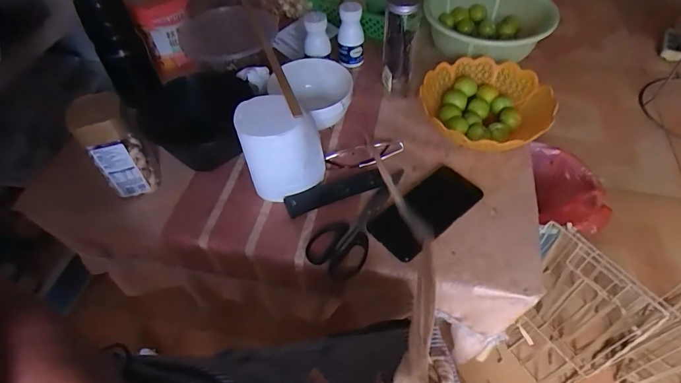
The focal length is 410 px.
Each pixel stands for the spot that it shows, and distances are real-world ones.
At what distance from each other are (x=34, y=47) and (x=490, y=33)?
0.902 metres

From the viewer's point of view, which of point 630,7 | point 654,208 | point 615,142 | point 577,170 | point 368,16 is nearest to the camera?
point 368,16

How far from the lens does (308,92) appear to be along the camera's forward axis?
0.713 metres

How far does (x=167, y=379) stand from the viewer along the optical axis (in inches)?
15.91

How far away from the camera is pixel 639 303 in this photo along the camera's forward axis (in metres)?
0.659

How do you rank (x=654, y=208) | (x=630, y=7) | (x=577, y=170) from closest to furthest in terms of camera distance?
(x=577, y=170), (x=654, y=208), (x=630, y=7)

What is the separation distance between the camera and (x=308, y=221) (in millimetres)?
558

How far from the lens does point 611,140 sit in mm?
1234

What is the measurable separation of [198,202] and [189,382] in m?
0.259

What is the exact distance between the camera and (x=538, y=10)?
30.88 inches

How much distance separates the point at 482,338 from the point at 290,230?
0.298 metres

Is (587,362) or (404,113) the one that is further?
(587,362)

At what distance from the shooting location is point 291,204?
549 mm

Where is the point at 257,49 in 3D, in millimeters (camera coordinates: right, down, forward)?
(-135, -231, 663)

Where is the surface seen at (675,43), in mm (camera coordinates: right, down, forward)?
(1163, -512, 1417)

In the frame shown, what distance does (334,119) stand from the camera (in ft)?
2.099

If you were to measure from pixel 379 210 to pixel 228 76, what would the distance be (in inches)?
13.49

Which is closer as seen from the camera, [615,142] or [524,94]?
[524,94]

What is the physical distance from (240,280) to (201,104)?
0.291 metres

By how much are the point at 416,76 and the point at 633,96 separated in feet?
3.389

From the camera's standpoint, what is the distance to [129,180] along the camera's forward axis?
0.568m

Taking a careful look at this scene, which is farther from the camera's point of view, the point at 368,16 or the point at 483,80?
the point at 368,16

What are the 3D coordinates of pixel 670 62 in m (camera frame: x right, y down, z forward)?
(1.127, -0.440, 1.391)
